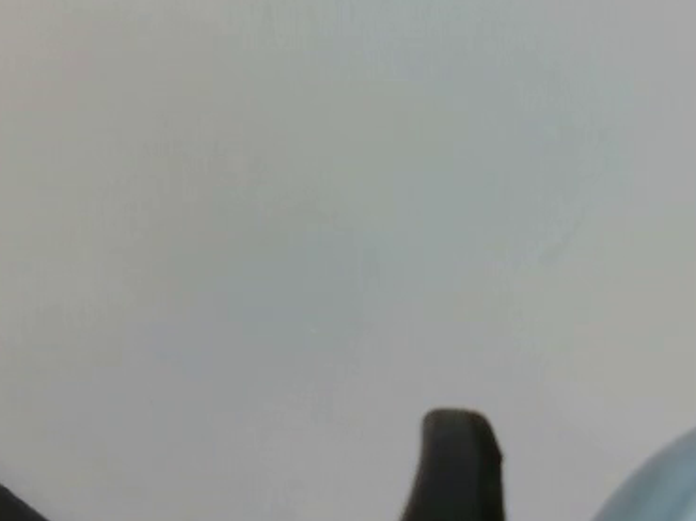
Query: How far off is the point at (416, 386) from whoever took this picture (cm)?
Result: 67.9
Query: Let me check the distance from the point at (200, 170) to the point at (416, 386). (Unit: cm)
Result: 18.2
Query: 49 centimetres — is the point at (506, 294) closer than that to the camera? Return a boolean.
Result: false
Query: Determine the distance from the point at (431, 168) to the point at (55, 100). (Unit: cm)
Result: 20.4
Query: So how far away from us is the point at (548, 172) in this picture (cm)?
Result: 60.9
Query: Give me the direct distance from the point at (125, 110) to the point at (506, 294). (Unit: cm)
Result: 23.5
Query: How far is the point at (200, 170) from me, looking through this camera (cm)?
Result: 62.5
